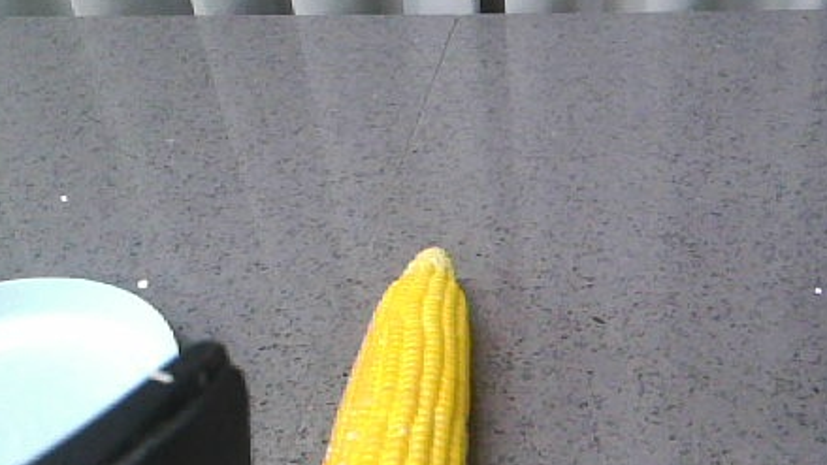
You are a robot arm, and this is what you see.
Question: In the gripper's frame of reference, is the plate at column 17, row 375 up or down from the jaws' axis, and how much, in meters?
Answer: Down 0.171 meters

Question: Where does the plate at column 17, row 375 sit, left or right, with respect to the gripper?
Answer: Left

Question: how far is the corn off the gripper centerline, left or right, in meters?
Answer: Left 0.053 meters

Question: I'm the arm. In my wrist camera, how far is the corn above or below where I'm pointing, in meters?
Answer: Down 0.137 meters

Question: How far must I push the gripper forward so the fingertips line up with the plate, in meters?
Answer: 0.256 meters

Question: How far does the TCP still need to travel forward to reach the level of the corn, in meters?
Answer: 0.166 meters

